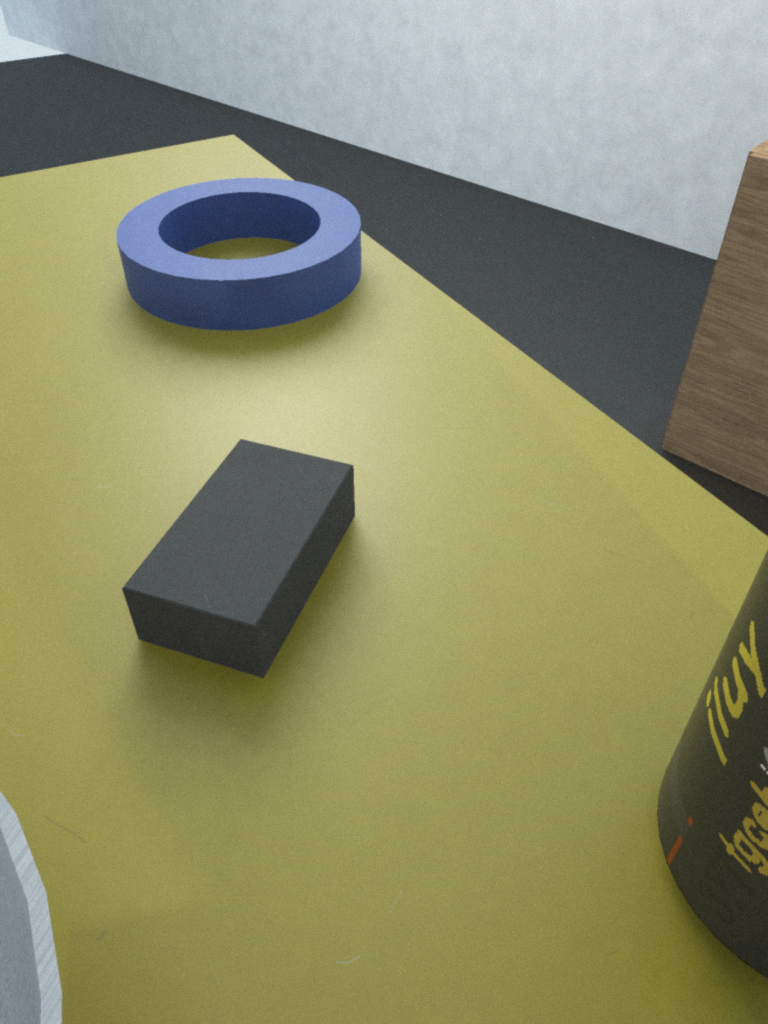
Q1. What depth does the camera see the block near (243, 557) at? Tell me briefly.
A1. About 0.225 meters from the camera.

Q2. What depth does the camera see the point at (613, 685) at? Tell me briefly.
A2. About 0.221 meters from the camera.

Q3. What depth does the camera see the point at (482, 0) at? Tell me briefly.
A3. About 2.391 meters from the camera.

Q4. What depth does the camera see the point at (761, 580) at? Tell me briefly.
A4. About 0.140 meters from the camera.

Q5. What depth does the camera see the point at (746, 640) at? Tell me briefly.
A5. About 0.143 meters from the camera.

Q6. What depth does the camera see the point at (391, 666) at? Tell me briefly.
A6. About 0.226 meters from the camera.

